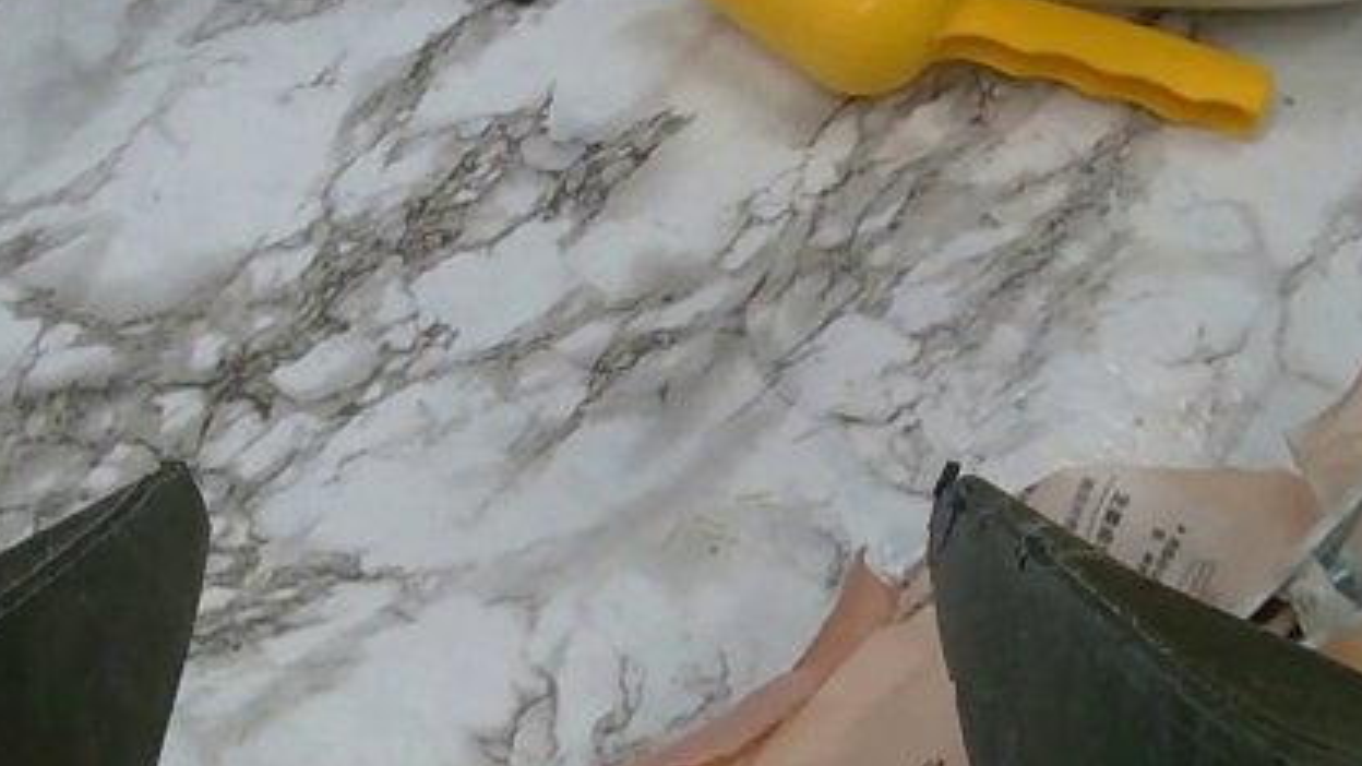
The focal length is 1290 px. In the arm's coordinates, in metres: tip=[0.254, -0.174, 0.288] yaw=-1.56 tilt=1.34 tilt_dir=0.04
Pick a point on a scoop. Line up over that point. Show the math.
Scoop: at (859, 14)
Where the gripper would land: (672, 735)
Gap right in the picture: about 0.066 m
Gap up in the picture: about 0.249 m
Picture right, in the arm's axes = (cos(yaw), sin(yaw)) = (cos(-1.56), sin(-1.56)) = (0.011, -1.000)
Picture up, in the arm's axes = (-sin(yaw), cos(yaw)) = (1.000, 0.011)
Move = gap right * picture right + gap up * picture up = 0.066 * (0.011, -1.000) + 0.249 * (1.000, 0.011) = (0.250, -0.063) m
Goal = tip + move = (0.254, -0.174) + (0.250, -0.063) = (0.504, -0.237) m
Distance to move = sqrt(0.250^2 + (-0.063)^2) = 0.258 m
Already lined up (within 0.02 m)? 0.258 >= 0.02, so no
